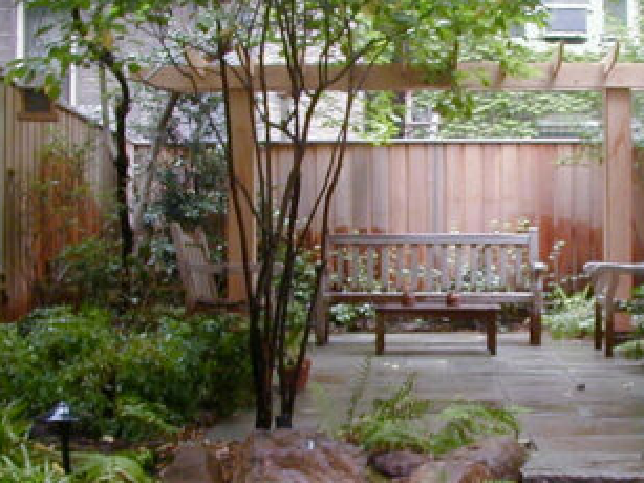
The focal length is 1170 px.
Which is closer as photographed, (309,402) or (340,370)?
(309,402)

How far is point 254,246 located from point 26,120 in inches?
89.9

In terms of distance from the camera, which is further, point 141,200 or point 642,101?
point 642,101

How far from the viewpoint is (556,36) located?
49.4ft

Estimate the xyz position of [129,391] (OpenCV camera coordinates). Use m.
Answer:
(-0.81, 0.63, 4.97)

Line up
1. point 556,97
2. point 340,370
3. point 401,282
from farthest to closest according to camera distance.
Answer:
point 556,97 → point 401,282 → point 340,370

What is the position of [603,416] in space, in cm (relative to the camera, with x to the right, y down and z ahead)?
(137, 86, 560)

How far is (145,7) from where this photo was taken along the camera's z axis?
4.97m

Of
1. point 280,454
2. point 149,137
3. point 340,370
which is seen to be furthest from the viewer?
point 149,137

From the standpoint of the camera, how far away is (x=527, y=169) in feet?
40.2

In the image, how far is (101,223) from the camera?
10.4 m

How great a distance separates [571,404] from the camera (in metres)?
6.04

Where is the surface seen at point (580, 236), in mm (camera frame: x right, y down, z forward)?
(2723, -59, 12203)

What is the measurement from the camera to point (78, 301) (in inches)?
349

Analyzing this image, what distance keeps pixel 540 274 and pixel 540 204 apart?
2.87 metres

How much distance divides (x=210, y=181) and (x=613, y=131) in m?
3.97

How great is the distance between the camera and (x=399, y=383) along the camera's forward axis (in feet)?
22.8

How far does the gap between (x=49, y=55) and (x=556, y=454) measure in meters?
2.84

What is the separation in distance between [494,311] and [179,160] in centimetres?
430

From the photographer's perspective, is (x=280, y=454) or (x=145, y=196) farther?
(x=145, y=196)

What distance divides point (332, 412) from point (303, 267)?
501 cm

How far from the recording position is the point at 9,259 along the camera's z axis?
866 cm

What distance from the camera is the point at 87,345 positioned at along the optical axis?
519 centimetres
